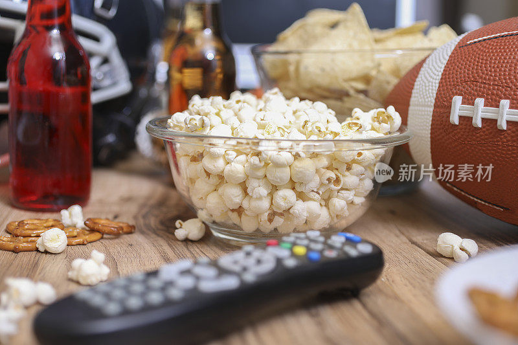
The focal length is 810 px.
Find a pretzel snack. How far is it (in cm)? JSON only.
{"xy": [32, 227], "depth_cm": 58.3}
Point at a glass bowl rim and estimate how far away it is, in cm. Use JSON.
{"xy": [264, 144], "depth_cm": 51.4}
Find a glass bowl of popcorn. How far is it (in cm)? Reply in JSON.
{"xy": [277, 162], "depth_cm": 51.5}
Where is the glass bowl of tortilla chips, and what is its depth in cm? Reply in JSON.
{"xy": [336, 74], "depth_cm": 70.1}
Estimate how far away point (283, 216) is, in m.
0.540
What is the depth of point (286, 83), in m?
0.747
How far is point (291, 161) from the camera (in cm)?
51.9
